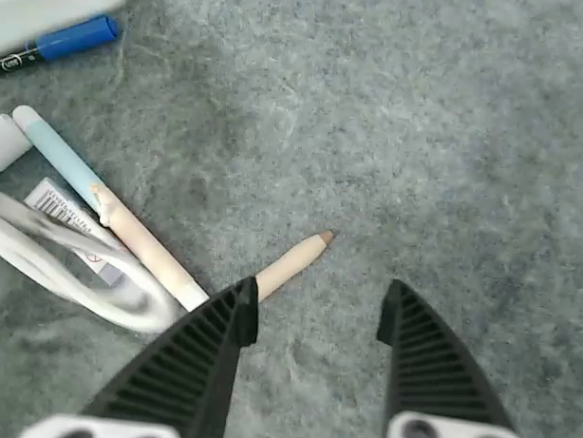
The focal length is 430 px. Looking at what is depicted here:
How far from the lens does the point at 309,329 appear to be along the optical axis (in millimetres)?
197

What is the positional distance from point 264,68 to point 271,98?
0.017 meters

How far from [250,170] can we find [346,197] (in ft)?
0.163

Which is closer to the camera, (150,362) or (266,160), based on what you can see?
(150,362)

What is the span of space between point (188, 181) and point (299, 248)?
0.218 feet

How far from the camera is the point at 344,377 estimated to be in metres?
0.192

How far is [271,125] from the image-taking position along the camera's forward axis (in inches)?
8.56

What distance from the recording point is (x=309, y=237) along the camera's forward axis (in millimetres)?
205

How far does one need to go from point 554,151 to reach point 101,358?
235mm

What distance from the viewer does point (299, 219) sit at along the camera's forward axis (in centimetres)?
20.7

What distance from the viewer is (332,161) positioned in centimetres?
21.1

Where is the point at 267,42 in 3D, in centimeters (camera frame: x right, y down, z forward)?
(-1.3, -9.3, 22.6)

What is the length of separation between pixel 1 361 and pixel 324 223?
173mm

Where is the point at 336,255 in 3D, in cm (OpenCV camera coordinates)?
(2.1, 1.7, 20.2)

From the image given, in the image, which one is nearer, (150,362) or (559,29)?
(150,362)

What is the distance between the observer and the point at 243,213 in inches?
8.29

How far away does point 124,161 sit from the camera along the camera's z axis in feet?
0.730

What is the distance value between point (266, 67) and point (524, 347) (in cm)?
18.1

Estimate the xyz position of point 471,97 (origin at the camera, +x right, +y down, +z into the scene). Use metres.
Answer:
(0.088, -0.059, 0.209)

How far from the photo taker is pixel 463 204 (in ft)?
0.657

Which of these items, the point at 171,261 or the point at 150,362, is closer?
the point at 150,362
